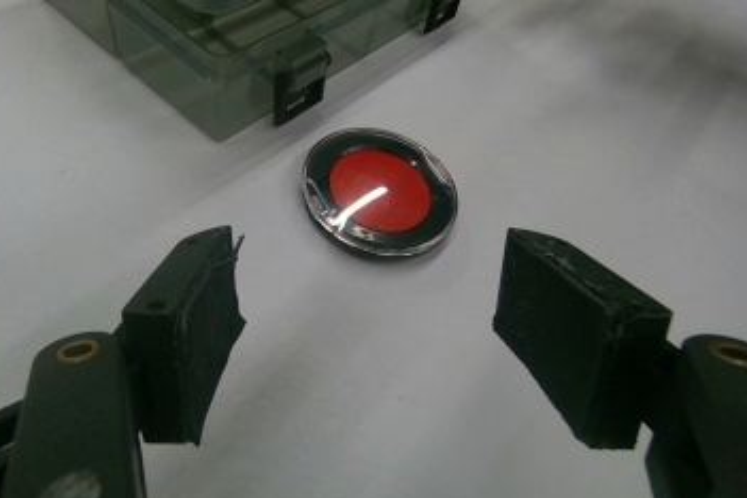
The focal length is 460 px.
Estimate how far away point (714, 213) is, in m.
0.219
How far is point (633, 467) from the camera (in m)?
0.147
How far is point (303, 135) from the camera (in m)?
0.198
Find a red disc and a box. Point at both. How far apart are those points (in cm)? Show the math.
Red disc: pixel (379, 186), depth ~ 18.0 cm
Box: pixel (237, 58), depth ~ 15.6 cm
Difference across the image ~ 6.5 cm
Depth difference = 18.0 - 15.6 = 2.4 cm
Distance = sqrt(difference across the image**2 + depth difference**2) = sqrt(6.5**2 + 2.4**2) = 6.9 cm
